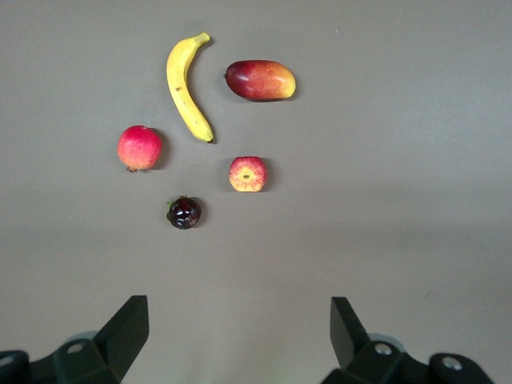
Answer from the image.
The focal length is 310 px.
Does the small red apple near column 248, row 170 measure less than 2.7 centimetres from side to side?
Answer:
No
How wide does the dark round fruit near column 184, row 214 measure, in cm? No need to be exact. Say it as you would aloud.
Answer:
Six centimetres
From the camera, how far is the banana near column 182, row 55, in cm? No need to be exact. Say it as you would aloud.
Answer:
Fifty-four centimetres
